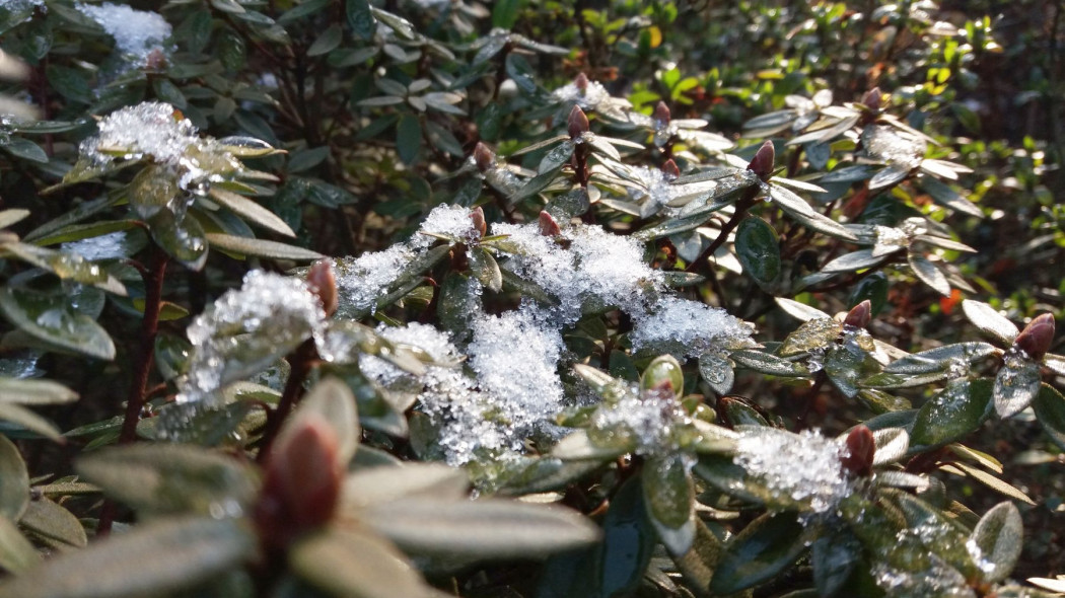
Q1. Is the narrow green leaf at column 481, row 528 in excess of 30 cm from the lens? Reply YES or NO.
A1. NO

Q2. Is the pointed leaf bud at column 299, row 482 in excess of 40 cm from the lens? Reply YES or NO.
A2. NO

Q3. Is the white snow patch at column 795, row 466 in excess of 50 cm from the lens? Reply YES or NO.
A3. NO

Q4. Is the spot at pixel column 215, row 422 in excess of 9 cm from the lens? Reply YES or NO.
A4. YES

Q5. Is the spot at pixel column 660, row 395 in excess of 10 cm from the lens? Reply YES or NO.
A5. YES

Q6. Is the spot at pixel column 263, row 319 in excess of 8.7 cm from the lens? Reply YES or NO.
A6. YES

